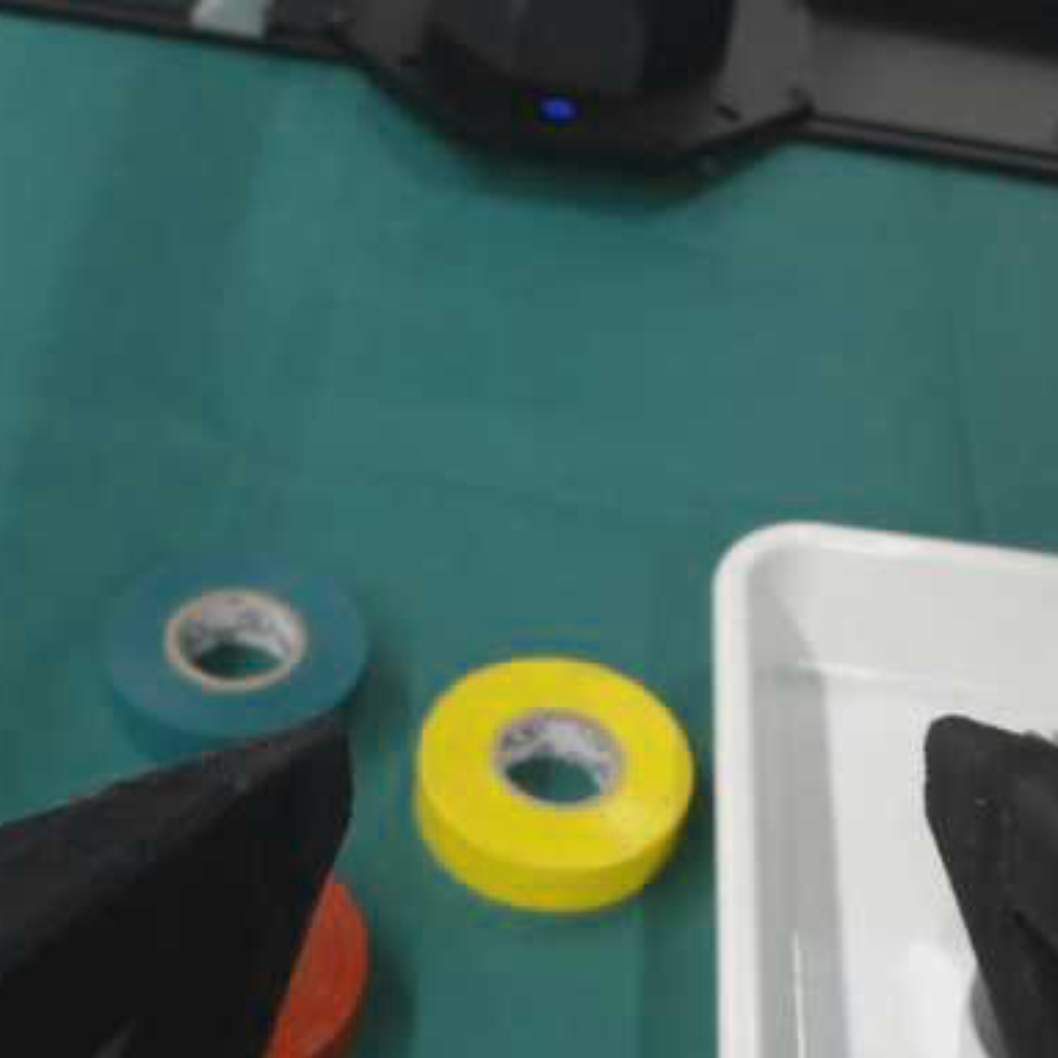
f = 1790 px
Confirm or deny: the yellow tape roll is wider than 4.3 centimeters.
Yep.
